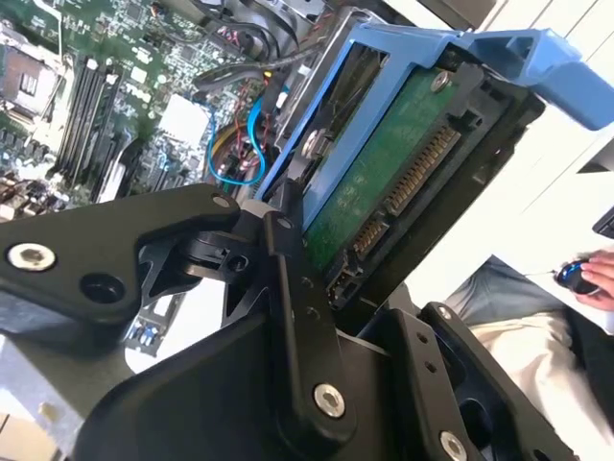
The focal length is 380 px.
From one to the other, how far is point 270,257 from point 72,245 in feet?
0.14

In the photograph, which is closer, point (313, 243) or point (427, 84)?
point (427, 84)

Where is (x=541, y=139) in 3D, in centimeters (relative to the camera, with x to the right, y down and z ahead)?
(27.9, -10.6, 44.6)

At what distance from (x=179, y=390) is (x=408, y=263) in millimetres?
68

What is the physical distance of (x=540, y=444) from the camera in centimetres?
8.3

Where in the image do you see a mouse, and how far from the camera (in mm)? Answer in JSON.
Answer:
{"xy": [576, 279], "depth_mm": 668}

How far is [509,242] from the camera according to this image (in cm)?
63.2

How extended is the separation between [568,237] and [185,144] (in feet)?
2.02

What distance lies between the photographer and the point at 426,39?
0.11 m

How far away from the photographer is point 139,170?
44.9 cm

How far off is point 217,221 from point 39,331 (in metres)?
0.05

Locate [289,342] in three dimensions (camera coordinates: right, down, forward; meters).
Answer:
(-0.003, 0.022, 0.072)

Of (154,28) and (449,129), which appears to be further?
(154,28)

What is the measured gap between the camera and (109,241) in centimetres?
7.5

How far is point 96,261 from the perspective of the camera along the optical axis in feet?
0.23

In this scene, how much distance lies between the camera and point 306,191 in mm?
145

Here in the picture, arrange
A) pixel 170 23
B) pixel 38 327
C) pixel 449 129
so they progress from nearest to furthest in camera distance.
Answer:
pixel 38 327 → pixel 449 129 → pixel 170 23

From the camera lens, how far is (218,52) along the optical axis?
1.260 feet
